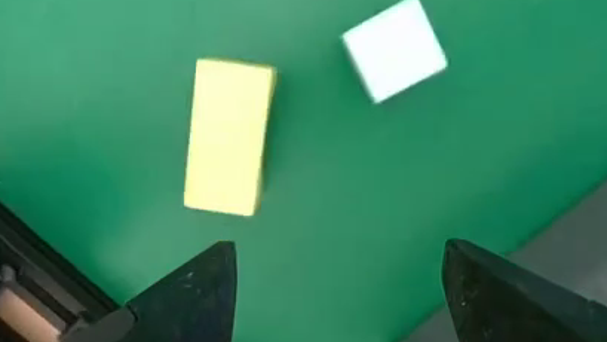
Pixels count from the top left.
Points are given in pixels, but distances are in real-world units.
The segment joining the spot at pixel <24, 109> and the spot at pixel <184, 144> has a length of 0.078 m.
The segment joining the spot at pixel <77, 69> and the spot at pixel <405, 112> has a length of 0.154 m.
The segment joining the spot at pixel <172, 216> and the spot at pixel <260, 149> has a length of 0.077 m.
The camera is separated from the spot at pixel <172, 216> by 0.241 m.
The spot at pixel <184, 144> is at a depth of 0.231 m.
